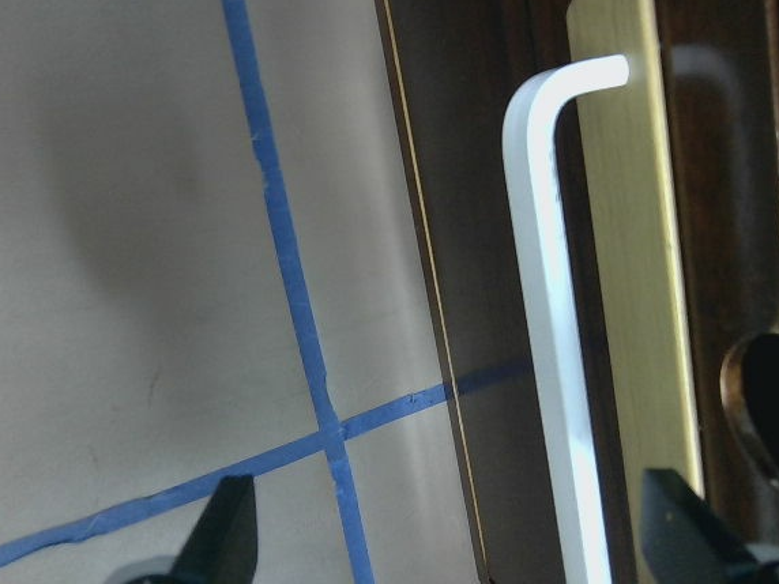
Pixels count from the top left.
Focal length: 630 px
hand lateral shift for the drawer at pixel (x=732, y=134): 6.0 centimetres to the right.
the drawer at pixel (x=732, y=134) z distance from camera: 13.6 centimetres.
